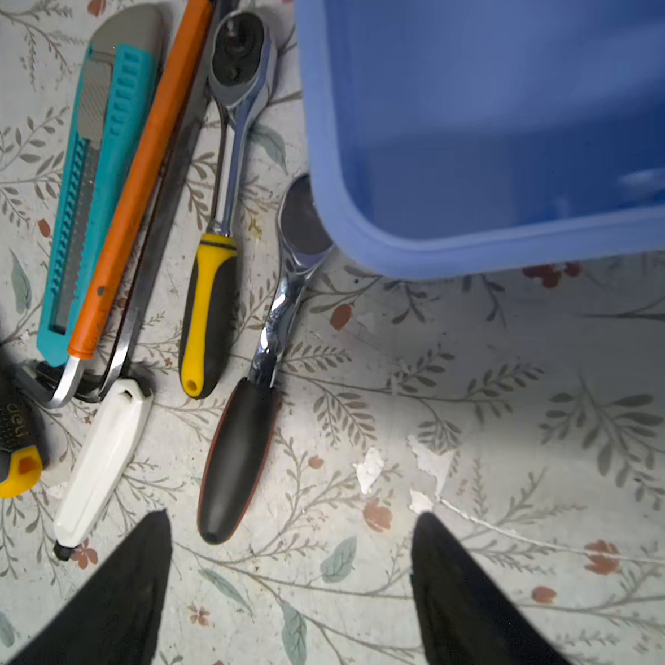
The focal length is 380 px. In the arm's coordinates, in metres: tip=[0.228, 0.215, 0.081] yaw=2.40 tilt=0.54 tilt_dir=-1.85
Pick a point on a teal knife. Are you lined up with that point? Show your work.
Teal knife: pixel (96, 181)
Spot straight below the gripper: (330, 443)
Error right in the picture ≈ -0.103 m
Error up in the picture ≈ 0.111 m
Picture right, in the arm's axes = (cos(yaw), sin(yaw)) = (cos(2.40), sin(2.40)) = (-0.737, 0.675)
Picture up, in the arm's axes = (-sin(yaw), cos(yaw)) = (-0.675, -0.737)
Move = error right × picture right + error up × picture up = -0.103 × (-0.737, 0.675) + 0.111 × (-0.675, -0.737) = (0.001, -0.151) m
Goal = tip + move = (0.228, 0.215) + (0.001, -0.151) = (0.229, 0.064) m
Length of the move = √(0.001² + (-0.151)²) = 0.151 m
Lined up (within 0.02 m)? 0.151 ≥ 0.02, so no
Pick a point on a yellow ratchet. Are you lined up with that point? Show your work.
Yellow ratchet: pixel (210, 293)
Spot straight below the gripper: (330, 443)
Error right in the picture ≈ -0.047 m
Error up in the picture ≈ 0.062 m
Picture right, in the arm's axes = (cos(yaw), sin(yaw)) = (cos(2.40), sin(2.40)) = (-0.737, 0.675)
Picture up, in the arm's axes = (-sin(yaw), cos(yaw)) = (-0.675, -0.737)
Move = error right × picture right + error up × picture up = -0.047 × (-0.737, 0.675) + 0.062 × (-0.675, -0.737) = (-0.007, -0.077) m
Goal = tip + move = (0.228, 0.215) + (-0.007, -0.077) = (0.221, 0.138) m
Length of the move = √((-0.007)² + (-0.077)²) = 0.077 m
Lined up (within 0.02 m)? 0.077 ≥ 0.02, so no
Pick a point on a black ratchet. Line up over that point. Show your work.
Black ratchet: pixel (246, 421)
Spot straight below the gripper: (330, 443)
Error right in the picture ≈ -0.032 m
Error up in the picture ≈ 0.011 m
Picture right, in the arm's axes = (cos(yaw), sin(yaw)) = (cos(2.40), sin(2.40)) = (-0.737, 0.675)
Picture up, in the arm's axes = (-sin(yaw), cos(yaw)) = (-0.675, -0.737)
Move = error right × picture right + error up × picture up = -0.032 × (-0.737, 0.675) + 0.011 × (-0.675, -0.737) = (0.016, -0.030) m
Goal = tip + move = (0.228, 0.215) + (0.016, -0.030) = (0.244, 0.185) m
Length of the move = √(0.016² + (-0.030)²) = 0.034 m
Lined up before moving (within 0.02 m)? 0.034 ≥ 0.02, so no
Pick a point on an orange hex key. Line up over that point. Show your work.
Orange hex key: pixel (144, 181)
Spot straight below the gripper: (330, 443)
Error right in the picture ≈ -0.079 m
Error up in the picture ≈ 0.108 m
Picture right, in the arm's axes = (cos(yaw), sin(yaw)) = (cos(2.40), sin(2.40)) = (-0.737, 0.675)
Picture up, in the arm's axes = (-sin(yaw), cos(yaw)) = (-0.675, -0.737)
Move = error right × picture right + error up × picture up = -0.079 × (-0.737, 0.675) + 0.108 × (-0.675, -0.737) = (-0.015, -0.133) m
Goal = tip + move = (0.228, 0.215) + (-0.015, -0.133) = (0.213, 0.082) m
Length of the move = √((-0.015)² + (-0.133)²) = 0.134 m
Lined up before moving (within 0.02 m)? 0.134 ≥ 0.02, so no
